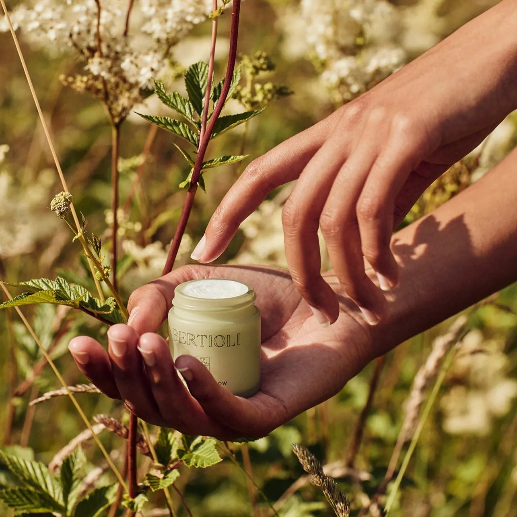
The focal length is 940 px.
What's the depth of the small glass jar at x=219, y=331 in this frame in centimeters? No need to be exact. ~45 cm
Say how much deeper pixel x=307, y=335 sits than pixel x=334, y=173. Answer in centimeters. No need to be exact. ~11 cm
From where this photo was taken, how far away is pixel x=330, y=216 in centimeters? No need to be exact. ~41 cm
